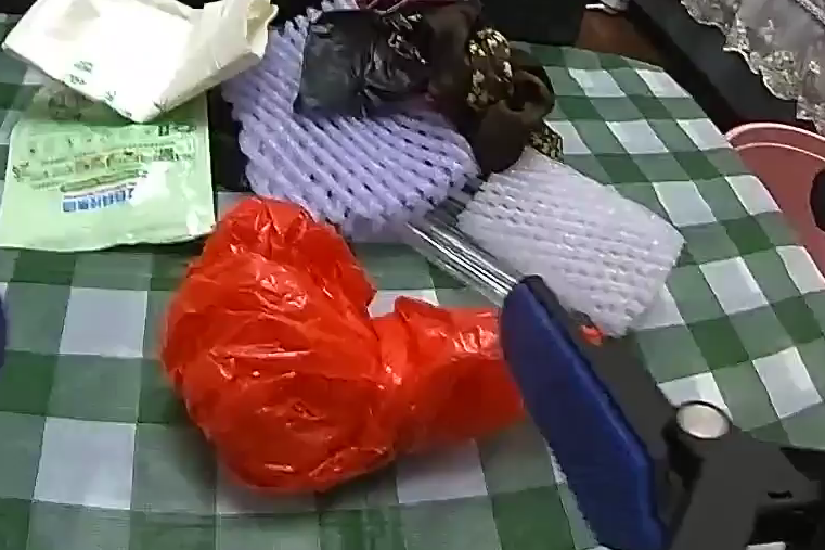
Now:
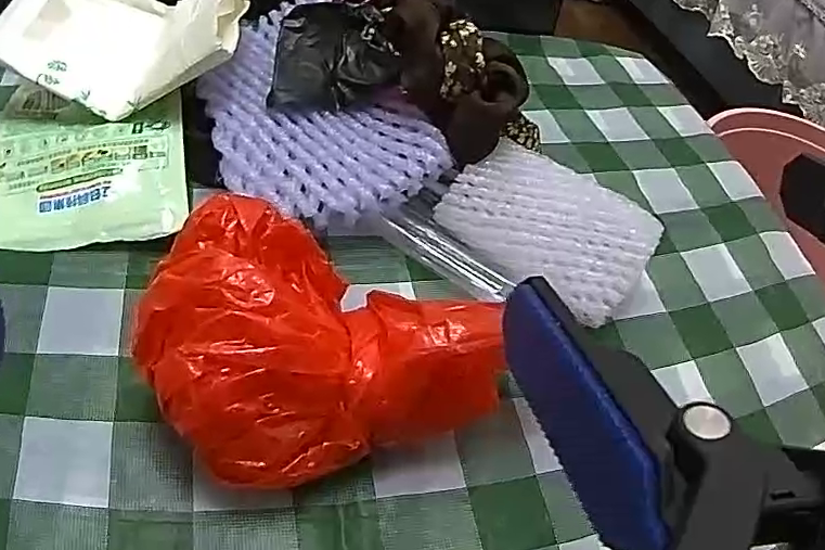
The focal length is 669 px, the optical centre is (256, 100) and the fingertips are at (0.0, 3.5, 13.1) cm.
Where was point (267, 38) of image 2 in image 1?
[293, 43]
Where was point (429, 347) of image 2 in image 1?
[459, 354]
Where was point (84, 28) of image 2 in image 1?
[110, 29]
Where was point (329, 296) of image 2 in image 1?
[358, 301]
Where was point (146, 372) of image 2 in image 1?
[174, 375]
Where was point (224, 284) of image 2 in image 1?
[258, 287]
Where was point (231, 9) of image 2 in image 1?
[260, 13]
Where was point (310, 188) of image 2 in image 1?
[337, 193]
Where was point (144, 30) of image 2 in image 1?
[171, 33]
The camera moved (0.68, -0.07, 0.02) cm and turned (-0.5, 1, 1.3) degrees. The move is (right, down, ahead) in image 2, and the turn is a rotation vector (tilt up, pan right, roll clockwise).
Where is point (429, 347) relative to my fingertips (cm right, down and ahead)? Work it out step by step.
Match in image 1: (459, 354)
Lens distortion: too large to triangulate
Estimated depth ~ 16.9 cm
Right of the camera ~ 4.7 cm
Down from the camera ~ 6.7 cm
From the fingertips = (right, down, depth) - fingertips = (4.7, 6.7, 16.9) - (0.0, 3.5, 13.1) = (4.7, 3.2, 3.8) cm
If I closed now, would that point be between the fingertips? no
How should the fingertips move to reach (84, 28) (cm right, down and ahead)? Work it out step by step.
Match in image 1: (110, 29)
Lens distortion: too large to triangulate
Estimated depth ~ 34.9 cm
Right of the camera ~ -9.2 cm
Down from the camera ~ -3.8 cm
From the fingertips = (right, down, depth) - fingertips = (-9.2, -3.8, 34.9) - (0.0, 3.5, 13.1) = (-9.2, -7.3, 21.8) cm
If I closed now, would that point be between the fingertips? no
